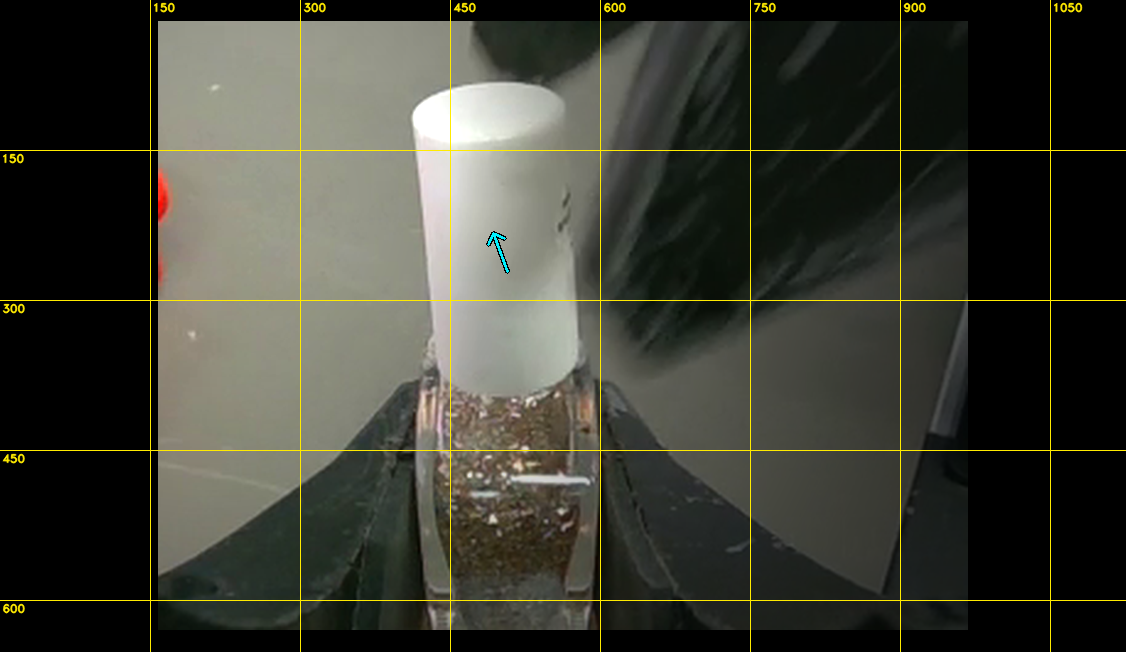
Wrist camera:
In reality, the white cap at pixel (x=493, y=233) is 0.015 meters wide.
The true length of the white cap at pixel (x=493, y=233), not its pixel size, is 0.033 meters.
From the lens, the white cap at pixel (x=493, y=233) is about 0.094 meters away.
